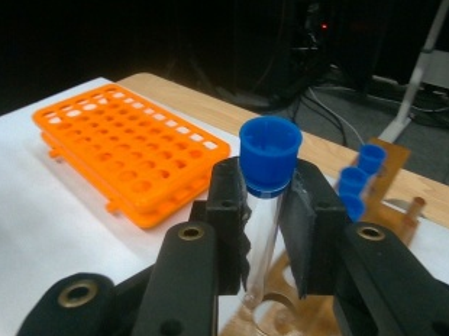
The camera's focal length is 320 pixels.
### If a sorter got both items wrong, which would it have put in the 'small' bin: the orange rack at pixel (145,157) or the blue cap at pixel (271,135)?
the orange rack

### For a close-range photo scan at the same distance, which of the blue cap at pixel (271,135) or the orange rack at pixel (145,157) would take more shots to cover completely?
the orange rack

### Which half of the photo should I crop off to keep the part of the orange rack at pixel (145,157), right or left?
right

